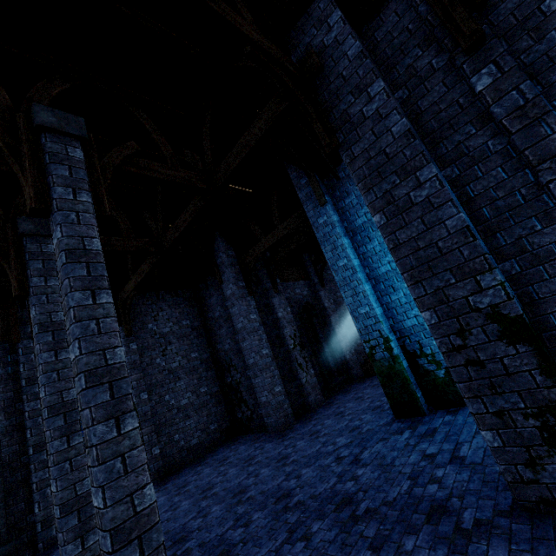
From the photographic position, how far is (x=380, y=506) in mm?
4168

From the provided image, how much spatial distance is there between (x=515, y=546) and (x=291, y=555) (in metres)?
2.69

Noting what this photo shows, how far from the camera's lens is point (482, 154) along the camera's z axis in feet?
12.0

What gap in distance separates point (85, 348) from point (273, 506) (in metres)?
4.60

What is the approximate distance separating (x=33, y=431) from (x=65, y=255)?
7.93m

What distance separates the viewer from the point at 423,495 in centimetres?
405

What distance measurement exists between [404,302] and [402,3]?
589 cm

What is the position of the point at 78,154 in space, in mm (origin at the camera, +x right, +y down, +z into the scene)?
(-3143, -1952, 4383)

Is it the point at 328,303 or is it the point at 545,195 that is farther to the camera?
the point at 328,303

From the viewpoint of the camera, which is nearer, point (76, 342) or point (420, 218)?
point (76, 342)

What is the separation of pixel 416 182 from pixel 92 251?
15.0 ft

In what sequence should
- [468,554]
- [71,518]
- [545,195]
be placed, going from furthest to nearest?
[71,518]
[545,195]
[468,554]

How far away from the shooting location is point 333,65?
14.8 ft

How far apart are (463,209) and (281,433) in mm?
9264

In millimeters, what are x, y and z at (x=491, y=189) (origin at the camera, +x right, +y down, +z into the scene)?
(2783, -1150, 3627)

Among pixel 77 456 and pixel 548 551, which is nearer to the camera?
pixel 548 551

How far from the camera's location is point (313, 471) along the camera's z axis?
6133mm

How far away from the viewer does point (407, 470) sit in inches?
190

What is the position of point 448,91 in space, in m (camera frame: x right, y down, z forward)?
(2.39, -2.61, 3.89)

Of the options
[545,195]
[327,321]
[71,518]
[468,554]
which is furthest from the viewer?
[327,321]

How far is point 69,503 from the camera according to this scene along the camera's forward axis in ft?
15.7

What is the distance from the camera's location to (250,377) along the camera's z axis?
11547 millimetres

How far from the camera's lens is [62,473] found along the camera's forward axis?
489 centimetres
